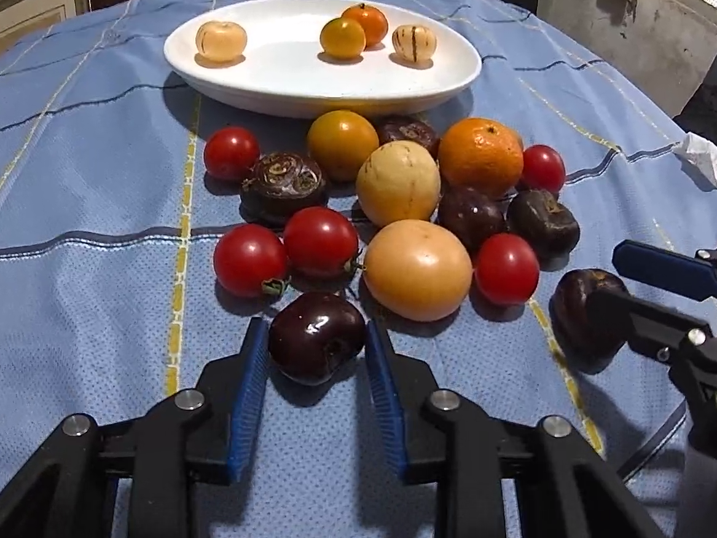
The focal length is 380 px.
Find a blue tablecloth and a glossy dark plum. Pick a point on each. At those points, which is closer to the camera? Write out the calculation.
Blue tablecloth: at (45, 213), depth ~ 18.5 cm
Glossy dark plum: at (316, 337), depth ~ 11.5 cm
Depths: 11.5 < 18.5
Closer to the camera: glossy dark plum
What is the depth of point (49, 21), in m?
0.912
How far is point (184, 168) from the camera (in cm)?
20.7
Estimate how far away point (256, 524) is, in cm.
9.3
